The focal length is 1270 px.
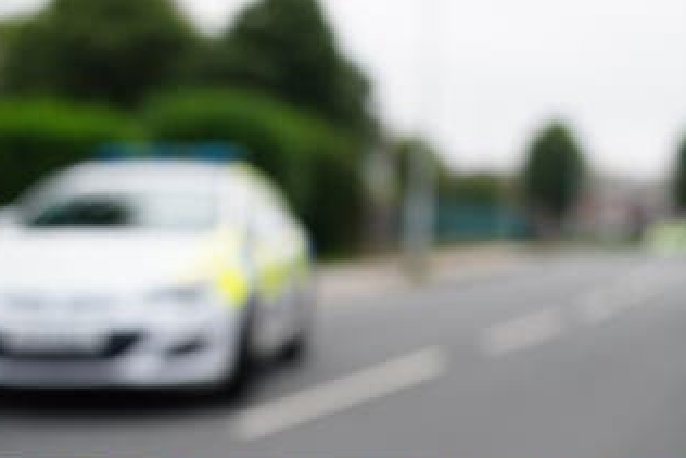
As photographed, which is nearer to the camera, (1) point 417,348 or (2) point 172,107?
(1) point 417,348

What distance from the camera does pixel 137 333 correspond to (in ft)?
26.3

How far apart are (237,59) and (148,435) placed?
4887 cm

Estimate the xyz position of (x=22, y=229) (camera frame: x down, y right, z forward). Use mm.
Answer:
(3, -2289, 9148)

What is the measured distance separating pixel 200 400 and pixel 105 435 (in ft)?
5.28

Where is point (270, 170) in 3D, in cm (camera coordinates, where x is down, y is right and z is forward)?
(-135, -167, 2940)

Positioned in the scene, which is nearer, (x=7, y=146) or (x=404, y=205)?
(x=7, y=146)

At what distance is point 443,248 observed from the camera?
5315cm

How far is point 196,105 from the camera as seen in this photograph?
2911 cm

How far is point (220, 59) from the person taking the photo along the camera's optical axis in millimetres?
55900

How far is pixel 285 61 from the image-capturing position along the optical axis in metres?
57.2

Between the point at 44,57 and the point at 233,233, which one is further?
the point at 44,57

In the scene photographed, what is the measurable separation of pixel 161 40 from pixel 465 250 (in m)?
19.2

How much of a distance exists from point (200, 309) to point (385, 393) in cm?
195

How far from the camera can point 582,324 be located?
1690cm

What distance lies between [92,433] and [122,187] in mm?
2893

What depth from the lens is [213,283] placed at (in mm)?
8511

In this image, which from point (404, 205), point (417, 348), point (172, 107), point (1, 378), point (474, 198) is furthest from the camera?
point (474, 198)

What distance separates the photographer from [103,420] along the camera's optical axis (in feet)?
26.1

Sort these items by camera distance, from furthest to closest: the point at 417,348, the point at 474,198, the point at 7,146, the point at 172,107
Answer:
1. the point at 474,198
2. the point at 172,107
3. the point at 7,146
4. the point at 417,348

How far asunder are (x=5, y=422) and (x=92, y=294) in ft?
3.10

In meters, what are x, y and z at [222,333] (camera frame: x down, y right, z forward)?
(0.70, -0.81, 8.50)

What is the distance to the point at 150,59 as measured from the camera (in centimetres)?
6173
